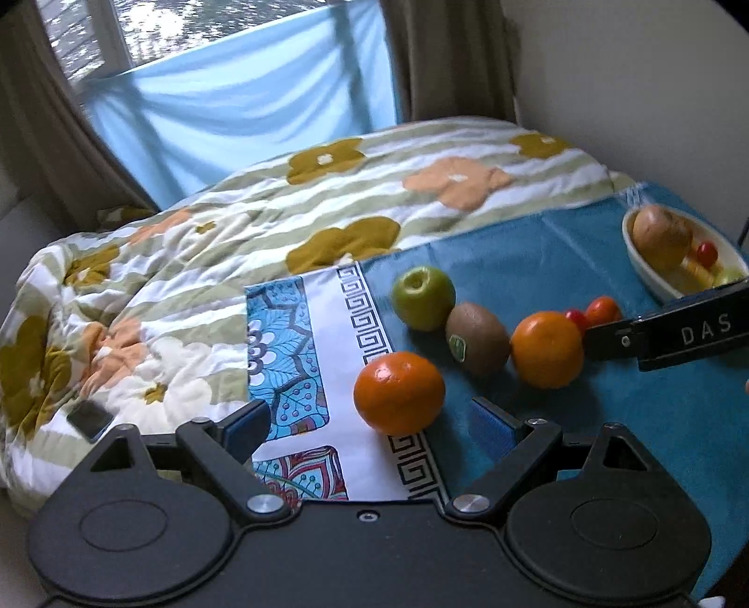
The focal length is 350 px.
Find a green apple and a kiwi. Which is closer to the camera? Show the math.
Green apple: at (422, 296), depth ≈ 27.4 cm
Kiwi: at (477, 336), depth ≈ 24.2 cm
Compare the depths: 24.2 < 27.4
Answer: kiwi
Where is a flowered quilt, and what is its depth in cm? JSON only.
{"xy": [131, 319], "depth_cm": 74.0}
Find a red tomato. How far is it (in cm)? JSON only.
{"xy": [604, 311], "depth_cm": 24.2}
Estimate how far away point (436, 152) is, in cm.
98.3
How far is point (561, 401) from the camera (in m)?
0.233
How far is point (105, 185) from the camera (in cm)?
114.2
